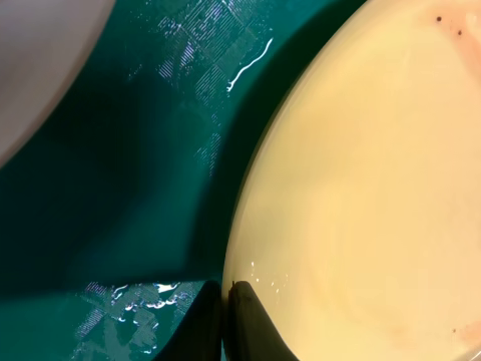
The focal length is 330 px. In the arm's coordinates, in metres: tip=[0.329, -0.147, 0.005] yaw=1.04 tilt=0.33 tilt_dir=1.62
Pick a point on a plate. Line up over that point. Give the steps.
Plate: pixel (386, 181)
Going straight down, the gripper lands at: (215, 279)
Error right in the image ~ 0.060 m
Error up in the image ~ 0.030 m
Image right, in the arm's axes = (cos(yaw), sin(yaw)) = (cos(1.04), sin(1.04)) = (0.506, 0.862)
Image up, in the arm's axes = (-sin(yaw), cos(yaw)) = (-0.862, 0.506)
Move = error right * image right + error up * image up = 0.060 * (0.506, 0.862) + 0.030 * (-0.862, 0.506) = (0.005, 0.067) m
Target = tip + move = (0.329, -0.147) + (0.005, 0.067) = (0.334, -0.080) m
Distance to move = sqrt(0.005**2 + 0.067**2) = 0.067 m
Lined up before the move (within 0.02 m)? 0.067 >= 0.02, so no
